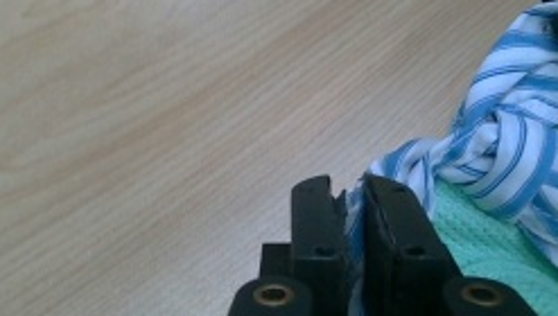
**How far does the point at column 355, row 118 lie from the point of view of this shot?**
It's 6.7 in away.

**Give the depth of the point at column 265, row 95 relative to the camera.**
I'd say 6.8 in.

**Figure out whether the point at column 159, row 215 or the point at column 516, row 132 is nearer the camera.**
The point at column 516, row 132 sits closer.

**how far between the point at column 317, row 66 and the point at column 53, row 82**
About 3.6 in apart.

